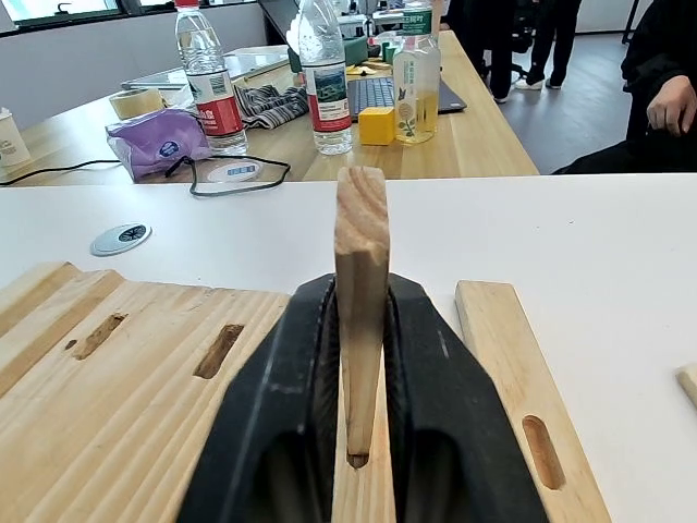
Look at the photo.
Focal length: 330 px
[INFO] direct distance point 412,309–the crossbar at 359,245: 0.021 metres.
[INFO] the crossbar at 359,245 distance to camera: 0.073 metres.
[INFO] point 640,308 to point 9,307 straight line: 0.452 metres.
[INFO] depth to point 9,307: 0.250 metres.
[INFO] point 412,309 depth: 0.080 metres.
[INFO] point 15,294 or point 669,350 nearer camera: Point 669,350.
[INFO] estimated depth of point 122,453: 0.153 metres.
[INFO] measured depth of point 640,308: 0.216 metres.
